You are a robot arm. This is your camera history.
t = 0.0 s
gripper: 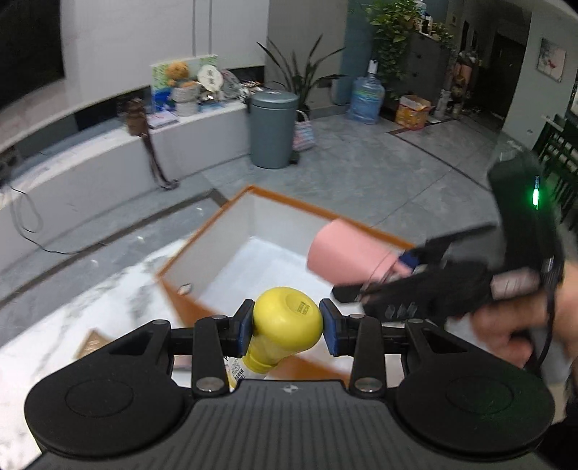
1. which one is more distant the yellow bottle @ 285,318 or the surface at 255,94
the surface at 255,94
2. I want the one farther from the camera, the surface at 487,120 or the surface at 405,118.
the surface at 487,120
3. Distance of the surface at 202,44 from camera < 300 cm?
yes
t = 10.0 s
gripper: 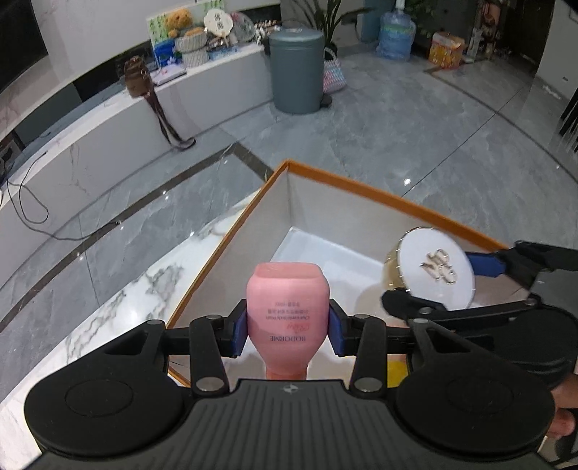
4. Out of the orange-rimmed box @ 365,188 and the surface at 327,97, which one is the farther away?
the surface at 327,97
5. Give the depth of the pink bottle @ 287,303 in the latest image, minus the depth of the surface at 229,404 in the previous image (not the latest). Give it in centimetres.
7 cm
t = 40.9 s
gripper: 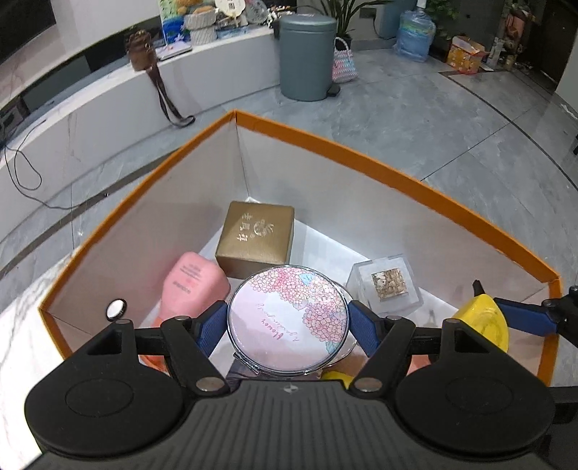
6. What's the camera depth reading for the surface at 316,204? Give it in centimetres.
25 cm
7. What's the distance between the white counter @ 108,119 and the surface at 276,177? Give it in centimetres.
102 cm
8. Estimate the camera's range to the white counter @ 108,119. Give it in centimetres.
83 cm
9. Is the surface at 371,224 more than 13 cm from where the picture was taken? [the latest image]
yes
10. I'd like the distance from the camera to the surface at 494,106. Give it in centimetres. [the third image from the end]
344 cm
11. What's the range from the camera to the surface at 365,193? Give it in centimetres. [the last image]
21 cm
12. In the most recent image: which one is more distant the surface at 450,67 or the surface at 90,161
the surface at 450,67
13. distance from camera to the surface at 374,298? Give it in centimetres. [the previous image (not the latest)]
29 cm
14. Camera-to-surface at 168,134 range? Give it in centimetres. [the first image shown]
110 cm
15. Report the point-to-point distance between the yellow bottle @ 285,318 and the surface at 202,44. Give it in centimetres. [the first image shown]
153 cm
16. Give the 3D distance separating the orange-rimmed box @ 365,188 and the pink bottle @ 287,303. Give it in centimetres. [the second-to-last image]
15 cm
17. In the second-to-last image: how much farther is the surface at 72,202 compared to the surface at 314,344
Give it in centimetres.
75 cm
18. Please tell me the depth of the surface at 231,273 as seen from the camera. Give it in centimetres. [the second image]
23 cm
